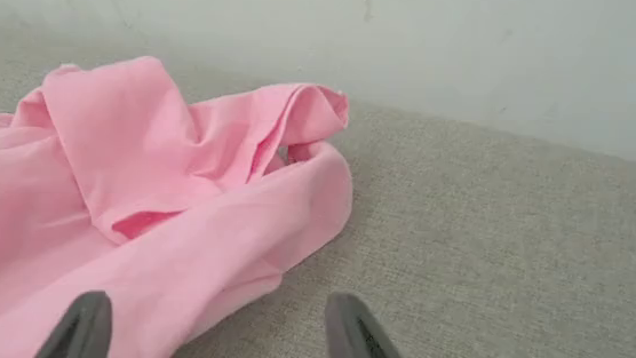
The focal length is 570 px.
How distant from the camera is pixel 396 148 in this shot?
338mm

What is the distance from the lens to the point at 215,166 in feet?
0.830

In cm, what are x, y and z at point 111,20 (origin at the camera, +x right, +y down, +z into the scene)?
(-21.7, -16.8, 58.7)

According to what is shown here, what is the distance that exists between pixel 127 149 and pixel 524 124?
1.154 ft

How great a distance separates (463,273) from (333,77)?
1.028ft

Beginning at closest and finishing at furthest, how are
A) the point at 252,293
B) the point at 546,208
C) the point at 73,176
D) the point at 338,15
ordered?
the point at 252,293
the point at 73,176
the point at 546,208
the point at 338,15

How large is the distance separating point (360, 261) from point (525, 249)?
0.248 feet

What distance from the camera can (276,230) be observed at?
0.216 m

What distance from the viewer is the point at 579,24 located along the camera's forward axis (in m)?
0.436

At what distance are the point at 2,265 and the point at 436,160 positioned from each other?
0.229 m

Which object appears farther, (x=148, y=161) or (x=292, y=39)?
(x=292, y=39)

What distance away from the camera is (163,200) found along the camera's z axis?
0.800ft

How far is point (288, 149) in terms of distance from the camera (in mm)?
266

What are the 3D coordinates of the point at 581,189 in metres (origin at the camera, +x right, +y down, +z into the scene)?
(0.134, 0.007, 0.319)

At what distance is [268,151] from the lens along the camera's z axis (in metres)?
0.253

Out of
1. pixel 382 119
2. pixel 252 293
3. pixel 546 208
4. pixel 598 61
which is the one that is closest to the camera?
pixel 252 293

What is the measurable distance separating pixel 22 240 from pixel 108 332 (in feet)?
0.527

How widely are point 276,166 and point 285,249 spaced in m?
0.042

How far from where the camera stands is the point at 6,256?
0.223m

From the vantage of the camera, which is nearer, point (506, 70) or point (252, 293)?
point (252, 293)

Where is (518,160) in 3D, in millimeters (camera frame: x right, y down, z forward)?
(110, -9, 340)

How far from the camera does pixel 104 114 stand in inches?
9.77
